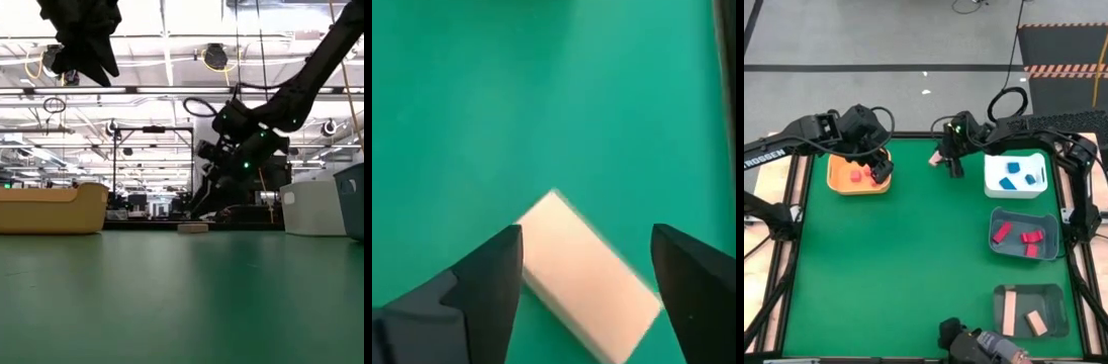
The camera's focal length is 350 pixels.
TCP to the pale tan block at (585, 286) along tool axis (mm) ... 14
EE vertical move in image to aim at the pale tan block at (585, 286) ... down
